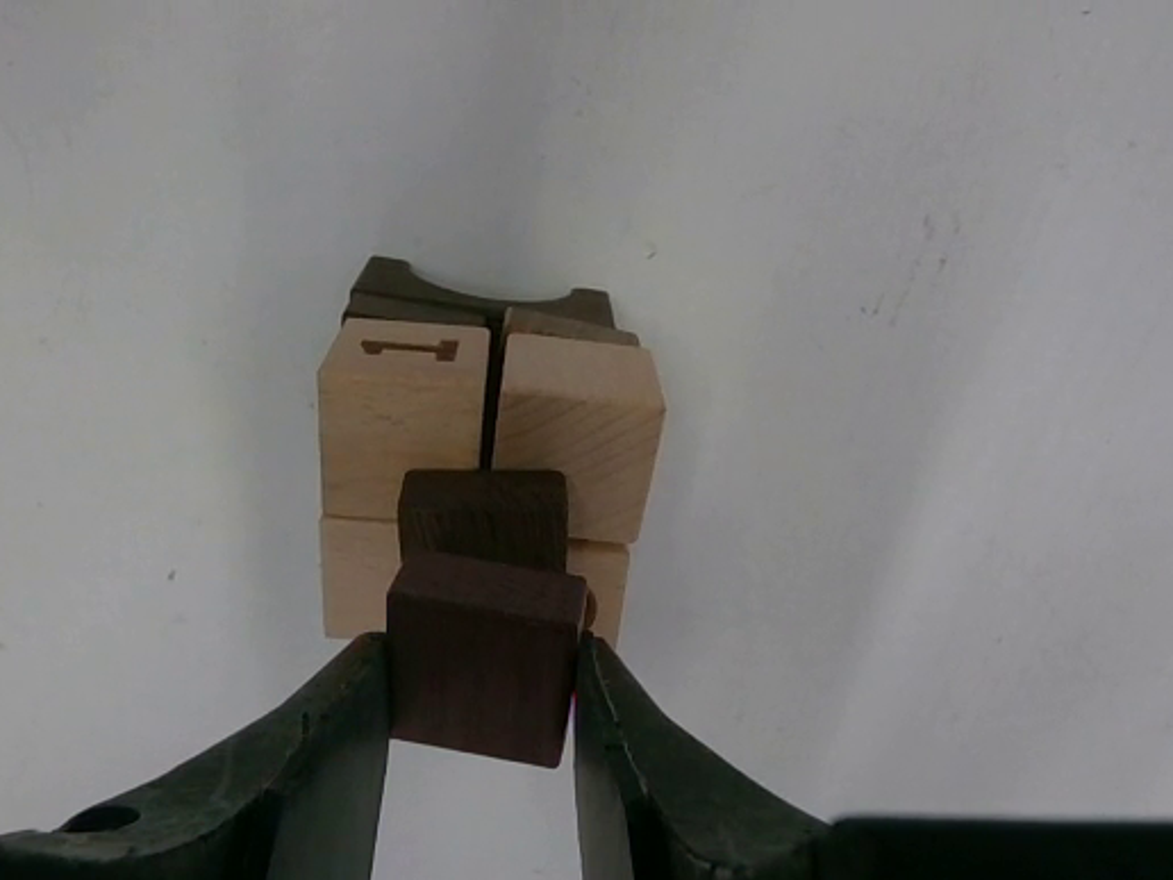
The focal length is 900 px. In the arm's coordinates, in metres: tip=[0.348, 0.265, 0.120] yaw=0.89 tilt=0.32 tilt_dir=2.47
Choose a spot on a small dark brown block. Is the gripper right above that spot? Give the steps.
Small dark brown block: at (483, 633)
Going straight down, the gripper lands at: (481, 650)
Error right in the image ≈ 0.001 m
Error up in the image ≈ 0.012 m
Image right, in the arm's axes = (cos(yaw), sin(yaw)) = (cos(0.89), sin(0.89)) = (0.629, 0.777)
Image up, in the arm's axes = (-sin(yaw), cos(yaw)) = (-0.777, 0.629)
Move = error right × image right + error up × image up = 0.001 × (0.629, 0.777) + 0.012 × (-0.777, 0.629) = (-0.009, 0.008) m
Target = tip + move = (0.348, 0.265) + (-0.009, 0.008) = (0.339, 0.273) m
Length of the move = √((-0.009)² + 0.008²) = 0.012 m
Lined up (within 0.02 m)? 0.012 < 0.02, so yes
